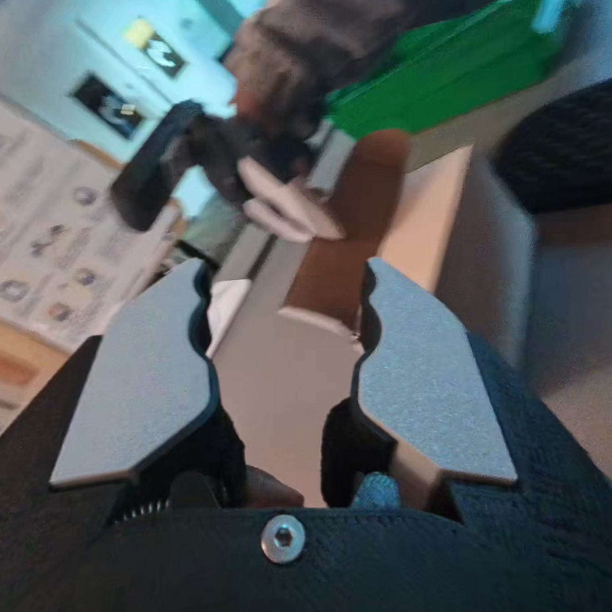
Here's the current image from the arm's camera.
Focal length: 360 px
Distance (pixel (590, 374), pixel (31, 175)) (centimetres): 71.0
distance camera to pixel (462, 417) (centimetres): 7.3
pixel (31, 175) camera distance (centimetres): 53.0
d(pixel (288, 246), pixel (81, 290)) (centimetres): 33.8
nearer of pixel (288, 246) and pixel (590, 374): pixel (590, 374)
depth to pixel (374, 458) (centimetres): 7.3
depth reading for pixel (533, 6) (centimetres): 42.3
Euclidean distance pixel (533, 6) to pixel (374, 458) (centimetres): 57.3
